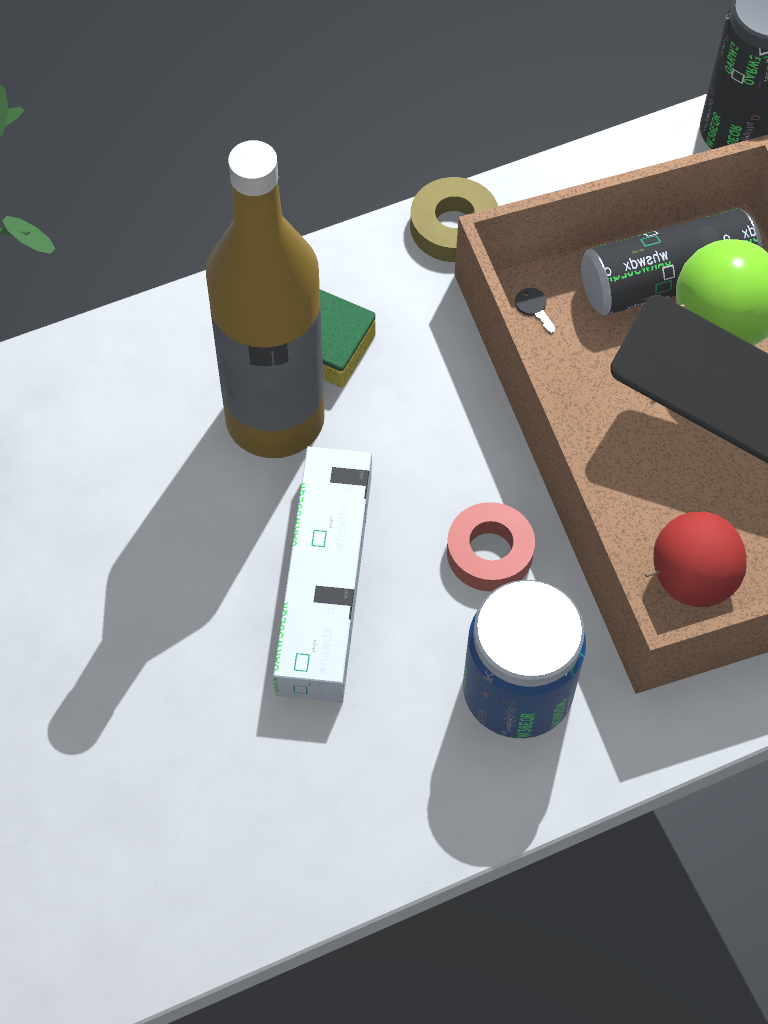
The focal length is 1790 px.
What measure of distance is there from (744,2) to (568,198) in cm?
20.3

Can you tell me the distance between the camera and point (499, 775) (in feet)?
4.043

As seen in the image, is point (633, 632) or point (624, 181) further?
point (624, 181)

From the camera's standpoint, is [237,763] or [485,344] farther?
[485,344]

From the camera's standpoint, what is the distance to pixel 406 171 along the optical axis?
2.381 metres

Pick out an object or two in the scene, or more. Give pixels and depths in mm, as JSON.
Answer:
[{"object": "jar", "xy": [523, 658], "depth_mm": 1161}]

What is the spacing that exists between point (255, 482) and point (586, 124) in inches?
49.13

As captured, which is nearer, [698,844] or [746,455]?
[746,455]

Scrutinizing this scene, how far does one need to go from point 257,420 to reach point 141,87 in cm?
127.4

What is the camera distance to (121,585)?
129.9cm

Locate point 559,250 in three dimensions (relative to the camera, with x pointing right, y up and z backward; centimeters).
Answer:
(14.0, 20.9, -143.5)

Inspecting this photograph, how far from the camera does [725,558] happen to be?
1241 mm

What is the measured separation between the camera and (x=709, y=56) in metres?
2.482

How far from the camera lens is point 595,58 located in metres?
2.478

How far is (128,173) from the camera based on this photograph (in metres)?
2.376

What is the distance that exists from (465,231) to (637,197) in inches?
5.86

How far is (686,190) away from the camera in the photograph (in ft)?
4.662

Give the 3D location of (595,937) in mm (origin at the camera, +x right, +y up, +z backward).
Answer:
(223, -450, -1895)
